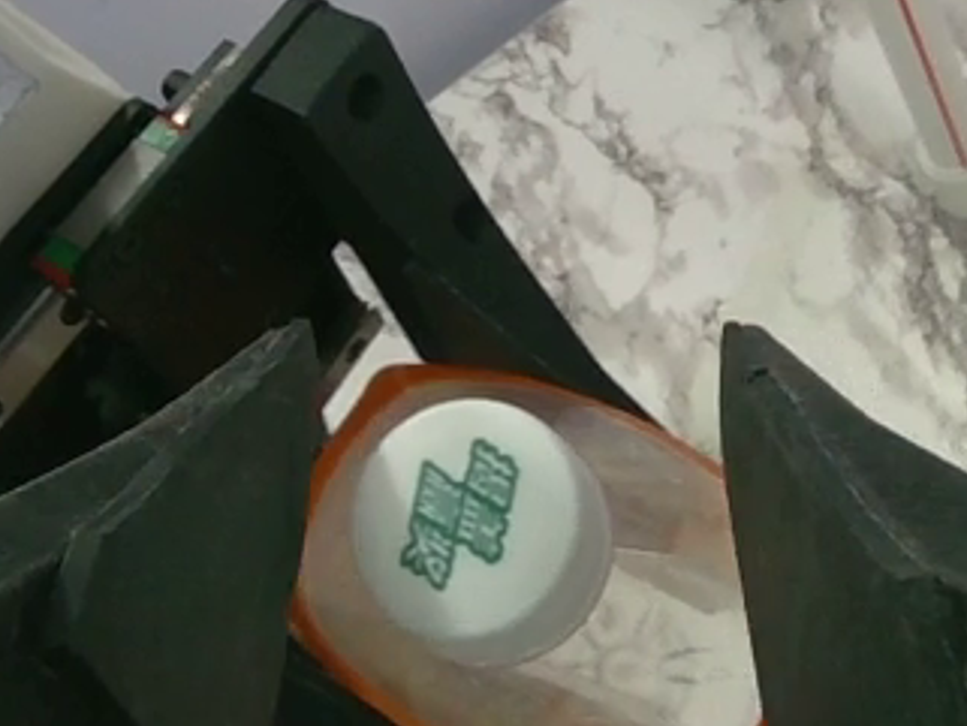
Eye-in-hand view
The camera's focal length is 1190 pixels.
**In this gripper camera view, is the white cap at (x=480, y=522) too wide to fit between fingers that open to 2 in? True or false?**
false

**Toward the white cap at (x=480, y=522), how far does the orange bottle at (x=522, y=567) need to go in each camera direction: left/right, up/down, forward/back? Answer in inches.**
left 0.2 in / up 0.2 in / forward 0.1 in

